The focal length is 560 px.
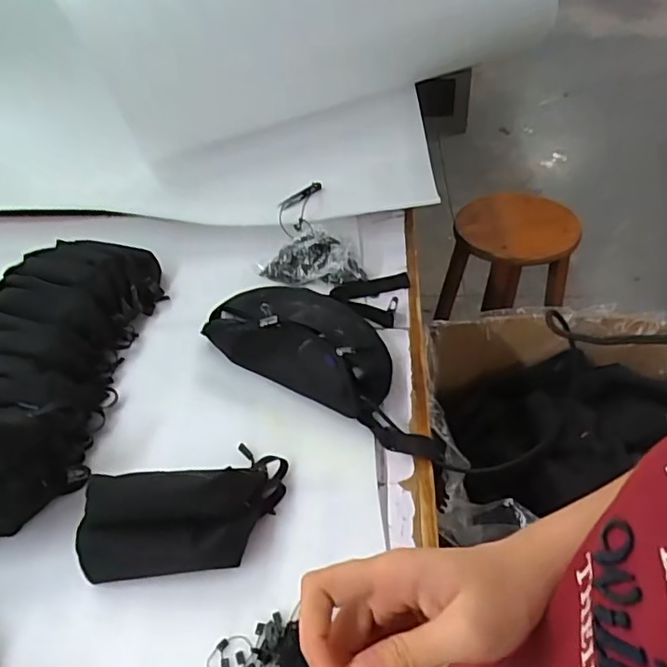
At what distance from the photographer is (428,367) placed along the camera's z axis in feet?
3.397

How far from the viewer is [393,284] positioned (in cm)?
88.6

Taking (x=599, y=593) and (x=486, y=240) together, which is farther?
(x=486, y=240)

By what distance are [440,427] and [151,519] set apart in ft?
1.688

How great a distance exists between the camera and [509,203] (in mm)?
1322

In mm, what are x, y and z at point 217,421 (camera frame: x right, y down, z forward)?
(-149, 113, 724)

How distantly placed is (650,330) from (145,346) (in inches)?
35.35

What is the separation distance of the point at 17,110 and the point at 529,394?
1.326 meters

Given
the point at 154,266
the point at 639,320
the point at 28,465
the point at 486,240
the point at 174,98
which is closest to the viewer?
the point at 28,465

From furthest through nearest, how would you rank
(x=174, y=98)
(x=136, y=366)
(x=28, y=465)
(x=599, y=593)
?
(x=174, y=98) > (x=136, y=366) > (x=28, y=465) > (x=599, y=593)

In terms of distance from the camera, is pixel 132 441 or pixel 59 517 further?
pixel 132 441

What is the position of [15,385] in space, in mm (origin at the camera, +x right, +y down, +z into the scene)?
(-387, 64, 683)

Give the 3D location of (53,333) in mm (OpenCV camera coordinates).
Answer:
(-371, 1, 744)

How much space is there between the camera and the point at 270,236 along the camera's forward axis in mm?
939

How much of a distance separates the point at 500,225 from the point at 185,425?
85.3cm

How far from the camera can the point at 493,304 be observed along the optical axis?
137.5cm

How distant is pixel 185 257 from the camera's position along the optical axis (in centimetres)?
93.1

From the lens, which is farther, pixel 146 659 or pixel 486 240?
pixel 486 240

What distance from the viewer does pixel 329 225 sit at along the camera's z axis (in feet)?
2.990

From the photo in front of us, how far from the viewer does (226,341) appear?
30.06 inches

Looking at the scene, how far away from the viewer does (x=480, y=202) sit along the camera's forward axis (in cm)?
132.1

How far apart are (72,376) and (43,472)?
146mm

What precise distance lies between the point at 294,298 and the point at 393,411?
215 millimetres
